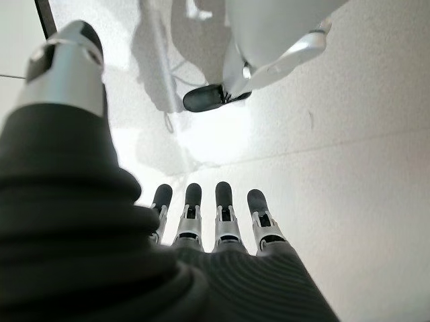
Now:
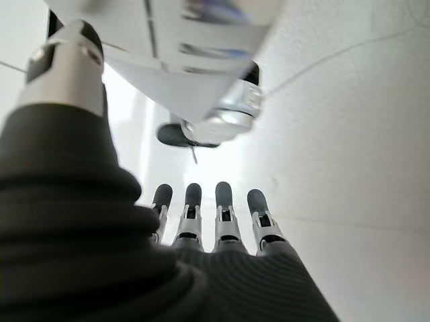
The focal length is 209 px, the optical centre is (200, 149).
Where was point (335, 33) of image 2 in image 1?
out of view
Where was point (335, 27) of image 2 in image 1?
out of view
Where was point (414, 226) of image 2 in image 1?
out of view
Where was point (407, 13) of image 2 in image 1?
out of view
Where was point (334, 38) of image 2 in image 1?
out of view
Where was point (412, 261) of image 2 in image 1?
out of view
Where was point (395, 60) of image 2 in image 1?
out of view
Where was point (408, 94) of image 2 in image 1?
out of view
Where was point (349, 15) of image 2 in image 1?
out of view
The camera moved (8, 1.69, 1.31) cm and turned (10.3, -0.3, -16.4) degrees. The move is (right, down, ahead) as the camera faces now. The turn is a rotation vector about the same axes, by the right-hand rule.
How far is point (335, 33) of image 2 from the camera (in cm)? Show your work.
Match in image 1: out of view, so can't triangulate
Depth by eye ≈ 57.8 cm
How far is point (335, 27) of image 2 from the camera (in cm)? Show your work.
Match in image 1: out of view, so can't triangulate
Depth by eye ≈ 57.6 cm
